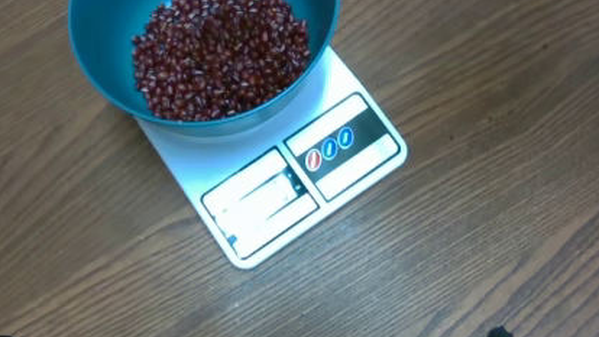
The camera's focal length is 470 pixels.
Question: Find the scale. Give the pixel, then the depth in inches.
Answer: [297, 177], 13.5 inches

Question: How much is the distance from the spot at [5, 172] to the spot at [478, 84]?
Answer: About 15.2 inches

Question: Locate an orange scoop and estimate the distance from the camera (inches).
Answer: No orange scoop in view

Question: what depth is the spot at [473, 39] at
Answer: About 15.6 inches

